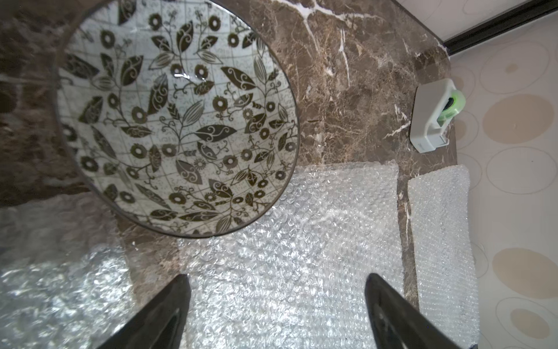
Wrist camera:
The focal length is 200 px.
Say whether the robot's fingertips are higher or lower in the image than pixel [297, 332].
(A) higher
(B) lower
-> (A)
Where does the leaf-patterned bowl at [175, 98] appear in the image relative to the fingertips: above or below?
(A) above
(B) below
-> (A)
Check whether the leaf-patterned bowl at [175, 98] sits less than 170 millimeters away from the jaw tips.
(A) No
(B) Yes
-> (B)
